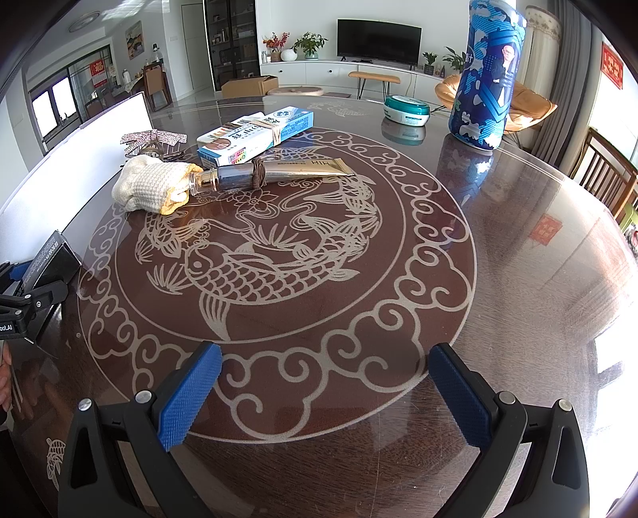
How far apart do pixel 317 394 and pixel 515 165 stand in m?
0.409

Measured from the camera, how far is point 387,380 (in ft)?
0.347

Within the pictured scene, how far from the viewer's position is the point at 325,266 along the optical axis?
0.147 m

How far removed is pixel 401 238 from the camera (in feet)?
0.529

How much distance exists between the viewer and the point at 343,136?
26.4 centimetres

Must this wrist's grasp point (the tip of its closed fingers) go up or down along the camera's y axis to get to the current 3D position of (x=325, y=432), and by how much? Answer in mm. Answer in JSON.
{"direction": "down", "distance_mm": 36}

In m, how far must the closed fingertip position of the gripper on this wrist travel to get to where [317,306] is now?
0.018

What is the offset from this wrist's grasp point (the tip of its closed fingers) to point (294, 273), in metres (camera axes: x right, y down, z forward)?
(-0.019, -0.035, 0.014)

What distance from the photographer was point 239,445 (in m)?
0.085

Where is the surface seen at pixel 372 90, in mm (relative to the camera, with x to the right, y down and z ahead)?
(502, -1886, 2001)

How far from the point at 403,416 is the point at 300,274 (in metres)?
0.096

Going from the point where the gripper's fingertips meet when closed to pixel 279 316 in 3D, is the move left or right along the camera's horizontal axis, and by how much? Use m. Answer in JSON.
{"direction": "left", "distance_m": 0.025}

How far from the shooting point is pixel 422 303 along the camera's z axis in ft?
0.430

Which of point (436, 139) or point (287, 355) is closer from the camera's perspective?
point (287, 355)

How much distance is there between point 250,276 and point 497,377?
0.157 m

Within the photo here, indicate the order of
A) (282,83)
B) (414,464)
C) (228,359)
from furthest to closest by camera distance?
(282,83) → (228,359) → (414,464)

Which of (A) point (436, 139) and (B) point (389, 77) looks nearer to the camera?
(A) point (436, 139)

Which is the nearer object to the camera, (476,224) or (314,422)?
(314,422)

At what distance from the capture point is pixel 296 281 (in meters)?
0.140

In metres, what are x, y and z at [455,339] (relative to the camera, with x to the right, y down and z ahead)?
(0.072, 0.038, 0.116)

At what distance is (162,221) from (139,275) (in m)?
0.058

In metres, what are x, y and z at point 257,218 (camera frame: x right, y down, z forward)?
(-0.049, -0.039, 0.173)

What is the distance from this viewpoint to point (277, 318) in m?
0.126

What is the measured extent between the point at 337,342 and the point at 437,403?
0.199 ft

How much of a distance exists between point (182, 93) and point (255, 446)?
16.527ft

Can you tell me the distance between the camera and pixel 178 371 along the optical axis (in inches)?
3.11

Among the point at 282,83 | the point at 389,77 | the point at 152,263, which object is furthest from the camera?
the point at 282,83
